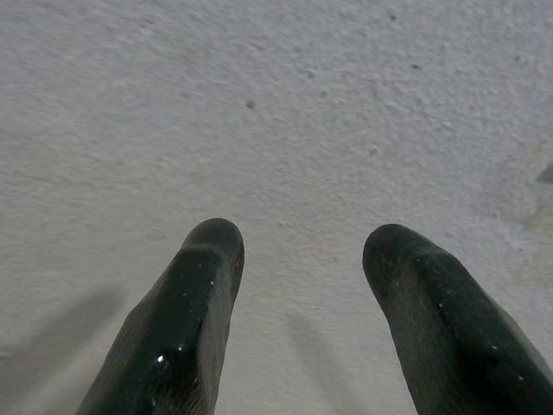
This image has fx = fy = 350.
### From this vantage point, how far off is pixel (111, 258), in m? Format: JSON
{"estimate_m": 0.139}

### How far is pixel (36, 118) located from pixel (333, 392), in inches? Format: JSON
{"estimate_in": 8.4}

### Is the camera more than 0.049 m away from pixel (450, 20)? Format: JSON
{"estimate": true}

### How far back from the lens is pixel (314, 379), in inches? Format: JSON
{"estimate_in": 8.3}

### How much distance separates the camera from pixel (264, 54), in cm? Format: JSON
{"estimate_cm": 9.7}

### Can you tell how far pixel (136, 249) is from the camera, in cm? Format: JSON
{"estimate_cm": 13.7}

